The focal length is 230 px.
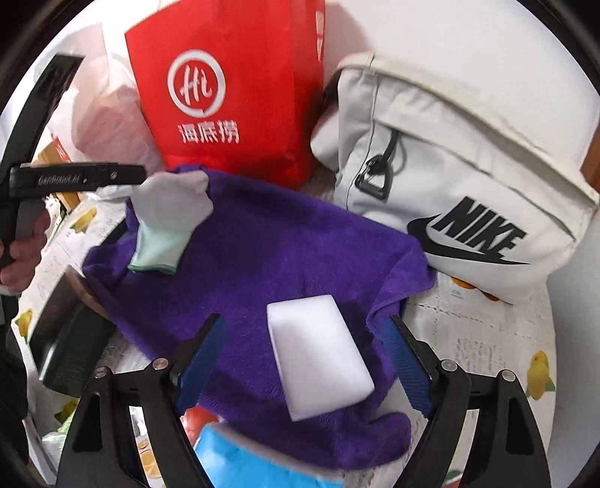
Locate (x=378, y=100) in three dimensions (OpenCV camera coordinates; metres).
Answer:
(0.061, -0.128, 0.153)

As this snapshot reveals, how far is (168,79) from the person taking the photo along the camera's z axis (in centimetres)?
17.4

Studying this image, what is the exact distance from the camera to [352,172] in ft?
0.68

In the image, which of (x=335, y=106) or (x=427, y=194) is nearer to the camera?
(x=427, y=194)

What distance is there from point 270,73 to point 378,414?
306mm

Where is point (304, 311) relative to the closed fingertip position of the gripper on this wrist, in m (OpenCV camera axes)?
(-0.001, 0.003, 0.028)

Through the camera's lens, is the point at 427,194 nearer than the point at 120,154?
Yes

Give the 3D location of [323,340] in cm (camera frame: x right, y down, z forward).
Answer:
(1.2, 5.5, 14.0)

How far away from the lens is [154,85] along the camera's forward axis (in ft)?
0.60

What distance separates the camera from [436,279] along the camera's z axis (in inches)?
8.58

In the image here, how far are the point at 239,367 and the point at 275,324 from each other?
55 millimetres

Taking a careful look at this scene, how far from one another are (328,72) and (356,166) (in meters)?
0.16

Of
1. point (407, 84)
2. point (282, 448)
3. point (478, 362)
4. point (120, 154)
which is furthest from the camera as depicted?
point (120, 154)

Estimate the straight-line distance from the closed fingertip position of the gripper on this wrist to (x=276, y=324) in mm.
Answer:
31

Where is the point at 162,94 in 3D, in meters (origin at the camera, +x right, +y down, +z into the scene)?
(-0.176, -0.199, 0.193)

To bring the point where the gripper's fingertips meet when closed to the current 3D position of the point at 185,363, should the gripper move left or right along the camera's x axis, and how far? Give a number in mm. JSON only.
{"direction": "left", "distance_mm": 45}

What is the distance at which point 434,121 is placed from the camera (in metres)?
0.14

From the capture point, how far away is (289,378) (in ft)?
0.41

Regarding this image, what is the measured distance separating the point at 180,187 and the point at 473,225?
0.944 feet

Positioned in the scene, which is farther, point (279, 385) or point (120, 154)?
point (120, 154)

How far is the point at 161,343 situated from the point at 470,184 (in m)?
0.30

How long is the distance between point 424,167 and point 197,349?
193 millimetres

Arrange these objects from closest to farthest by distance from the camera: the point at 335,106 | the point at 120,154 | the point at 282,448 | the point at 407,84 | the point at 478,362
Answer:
1. the point at 282,448
2. the point at 407,84
3. the point at 478,362
4. the point at 335,106
5. the point at 120,154

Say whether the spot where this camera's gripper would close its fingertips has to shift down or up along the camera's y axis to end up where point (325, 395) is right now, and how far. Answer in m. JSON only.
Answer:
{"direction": "down", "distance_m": 0.046}

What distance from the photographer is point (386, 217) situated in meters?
0.21

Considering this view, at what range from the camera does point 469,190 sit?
14.7 centimetres

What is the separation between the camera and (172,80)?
17.6cm
